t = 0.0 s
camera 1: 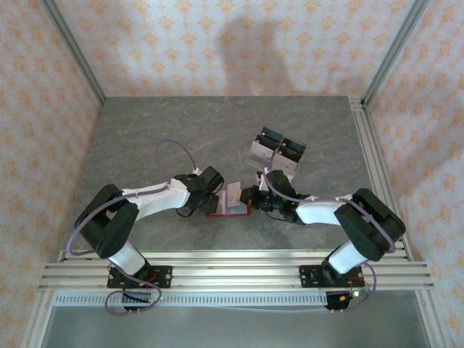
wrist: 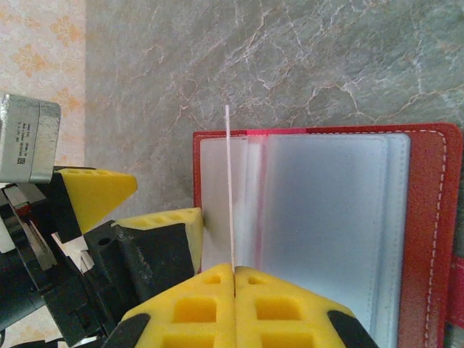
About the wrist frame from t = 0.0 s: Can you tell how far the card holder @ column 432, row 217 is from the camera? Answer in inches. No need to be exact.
4
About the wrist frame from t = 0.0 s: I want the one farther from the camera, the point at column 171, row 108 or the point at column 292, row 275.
point at column 171, row 108
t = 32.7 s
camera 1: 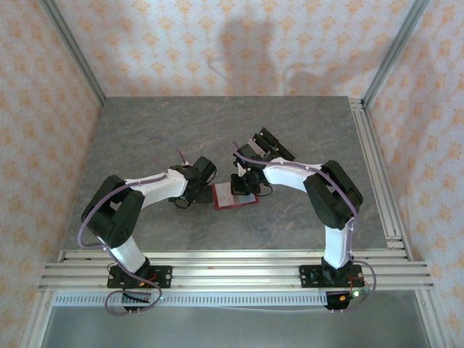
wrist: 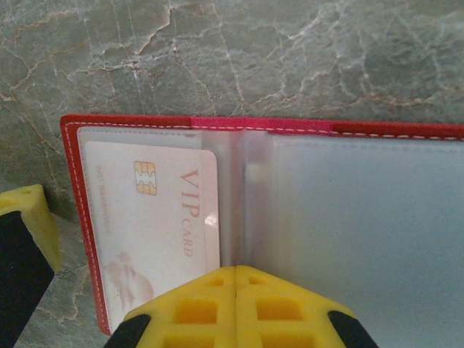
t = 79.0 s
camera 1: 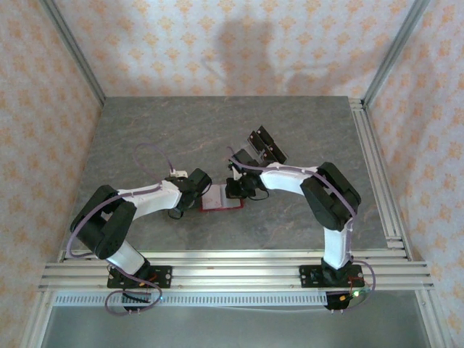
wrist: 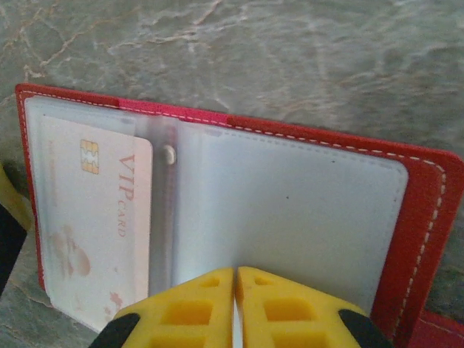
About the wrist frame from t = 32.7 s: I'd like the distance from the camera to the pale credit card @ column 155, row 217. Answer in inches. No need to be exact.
4
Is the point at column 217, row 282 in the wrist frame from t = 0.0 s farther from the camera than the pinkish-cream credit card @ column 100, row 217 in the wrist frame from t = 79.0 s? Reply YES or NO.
NO
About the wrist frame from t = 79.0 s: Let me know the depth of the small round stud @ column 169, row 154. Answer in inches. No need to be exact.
4
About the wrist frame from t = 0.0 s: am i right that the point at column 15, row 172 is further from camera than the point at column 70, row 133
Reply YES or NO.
NO
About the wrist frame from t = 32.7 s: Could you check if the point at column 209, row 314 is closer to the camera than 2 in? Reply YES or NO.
NO
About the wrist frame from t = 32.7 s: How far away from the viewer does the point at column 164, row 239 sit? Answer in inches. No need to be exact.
4
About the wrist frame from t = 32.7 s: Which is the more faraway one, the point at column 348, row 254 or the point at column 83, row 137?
point at column 83, row 137
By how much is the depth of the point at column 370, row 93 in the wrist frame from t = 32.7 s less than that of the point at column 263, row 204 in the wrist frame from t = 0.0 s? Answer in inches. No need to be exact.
3
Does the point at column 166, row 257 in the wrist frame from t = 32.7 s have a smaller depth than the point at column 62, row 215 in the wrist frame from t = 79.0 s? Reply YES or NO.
YES
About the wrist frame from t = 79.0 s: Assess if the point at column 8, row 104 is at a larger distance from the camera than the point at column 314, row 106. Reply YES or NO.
YES
